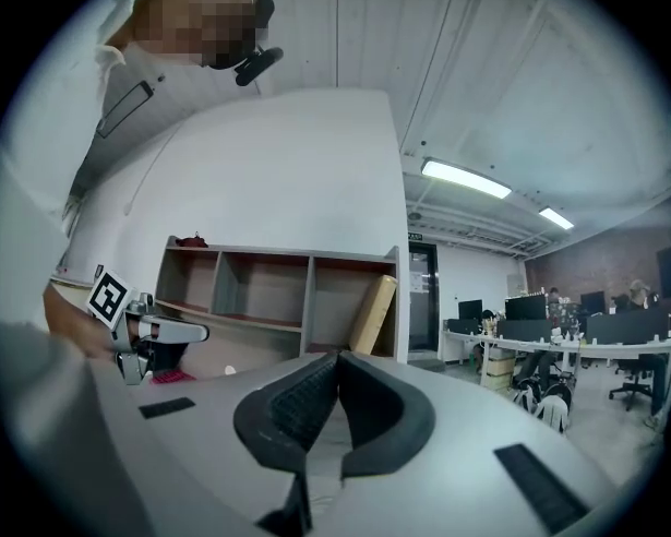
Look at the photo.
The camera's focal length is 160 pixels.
Operator: How much distance separates the camera from the spot at pixel [465, 162]?
Robot: The spot at pixel [465, 162] is at a depth of 1.48 m.
Operator: Estimate the distance from the camera to the spot at pixel [352, 344].
Robot: Seen from the camera, the spot at pixel [352, 344] lies at a depth of 0.44 m.
Operator: Depth reading at the spot at pixel [290, 258]?
Robot: In this image, the depth of the spot at pixel [290, 258] is roughly 0.51 m.
